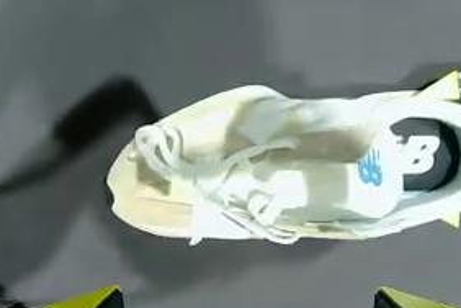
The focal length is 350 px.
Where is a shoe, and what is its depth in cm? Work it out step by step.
Position in the image: (252, 163)
Opposite edges: (313, 100), (313, 236)
Size in the image = 236 - 100 = 136 px
Physical size ≈ 8.3 cm
Depth = focal length * physical size / size in the image = 350 * 8.3 / 136 = 21.4 cm
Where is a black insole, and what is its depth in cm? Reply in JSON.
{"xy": [430, 149], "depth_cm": 24.3}
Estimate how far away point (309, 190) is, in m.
0.19
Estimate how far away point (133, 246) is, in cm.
30.3
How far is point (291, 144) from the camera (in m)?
0.20
